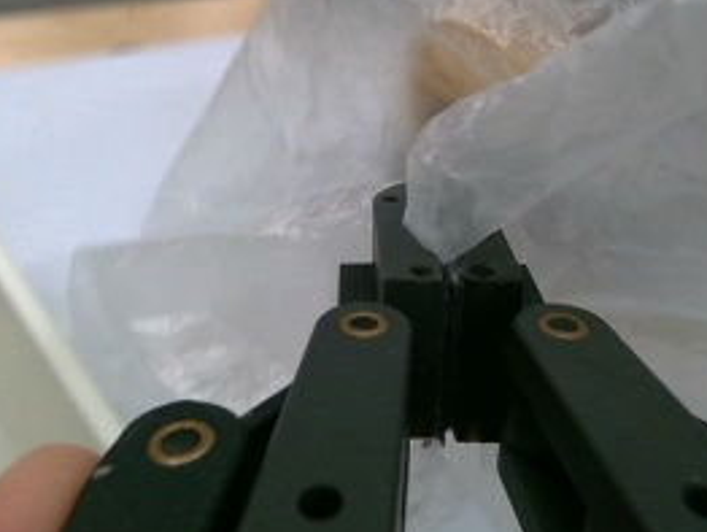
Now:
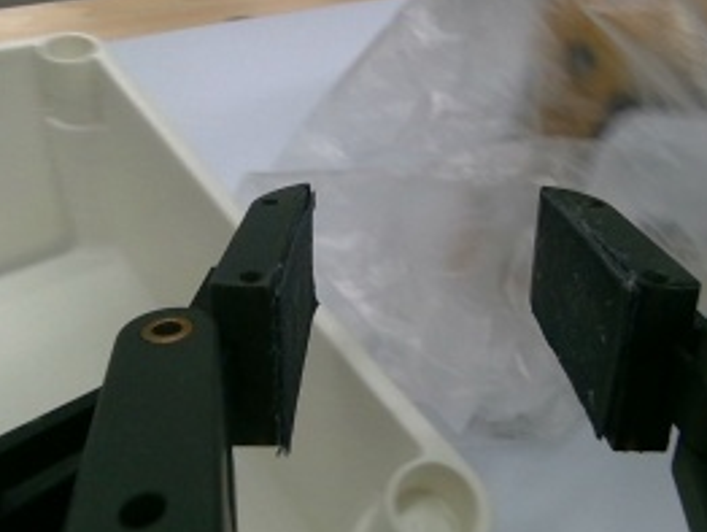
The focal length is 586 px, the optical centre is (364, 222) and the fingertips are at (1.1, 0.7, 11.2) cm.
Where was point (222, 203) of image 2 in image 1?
[14, 293]
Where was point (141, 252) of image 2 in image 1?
out of view
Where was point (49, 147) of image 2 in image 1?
out of view
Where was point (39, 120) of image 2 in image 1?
out of view
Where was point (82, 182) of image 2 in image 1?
out of view
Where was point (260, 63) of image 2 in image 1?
[141, 100]
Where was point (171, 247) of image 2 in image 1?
out of view
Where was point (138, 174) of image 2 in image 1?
out of view
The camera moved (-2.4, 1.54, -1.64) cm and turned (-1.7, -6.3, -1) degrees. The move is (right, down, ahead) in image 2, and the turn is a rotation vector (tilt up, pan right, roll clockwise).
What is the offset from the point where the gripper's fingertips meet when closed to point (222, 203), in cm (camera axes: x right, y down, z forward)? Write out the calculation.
In image 1: (14, 293)
Lens distortion: small
Corrected for the turn = (14, 293) rotated by (1.7, 6.3, 1) degrees = (96, 267)
Parallax in x = 96 - 222 = -126 px
Pixels from centre = 96 - 364 = -268 px
Depth = (focal length · move right - pixels from centre · move ahead) / parallax = (586 · (-2.4) - (-268) · (-1.64)) / (-126) = (-1406.4 - 439.52) / (-126) = -1845.92 / (-126) = 14.7 cm
Right of the camera = (x - centre x) · depth / focal length = (222 - 364) · 14.7 / 586 = -3.6 cm
Down from the camera = (y - centre y) · depth / focal length = (203 - 222) · 14.7 / 586 = -0.5 cm
Offset = (right, down, depth) - fingertips = (-3.6, -0.5, 14.7) - (1.1, 0.7, 11.2) = (-4.7, -1.2, 3.5) cm
Between the fingers? no
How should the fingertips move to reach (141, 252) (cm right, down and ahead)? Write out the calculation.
In image 1: out of view, so can't triangulate
Estimated depth ≈ 21.1 cm
Right of the camera = (x - centre x) · depth / focal length = (141 - 364) · 21.1 / 586 = -8.0 cm
Down from the camera = (y - centre y) · depth / focal length = (252 - 222) · 21.1 / 586 = 1.1 cm
Offset = (right, down, depth) - fingertips = (-8.0, 1.1, 21.1) - (1.1, 0.7, 11.2) = (-9.1, 0.4, 9.9) cm
Between the fingers? no
